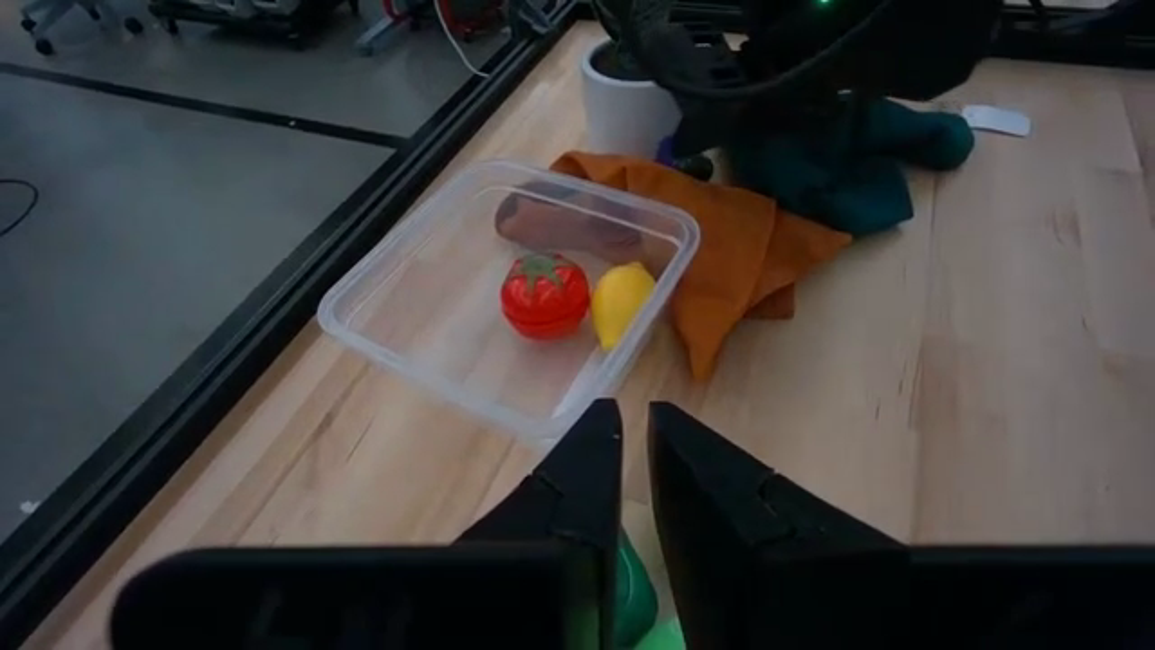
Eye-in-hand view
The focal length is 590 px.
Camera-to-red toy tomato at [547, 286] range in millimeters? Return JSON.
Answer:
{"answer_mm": 342}
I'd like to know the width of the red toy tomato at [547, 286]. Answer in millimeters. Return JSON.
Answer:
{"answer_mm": 52}
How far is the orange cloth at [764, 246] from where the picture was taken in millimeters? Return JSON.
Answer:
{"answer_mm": 353}
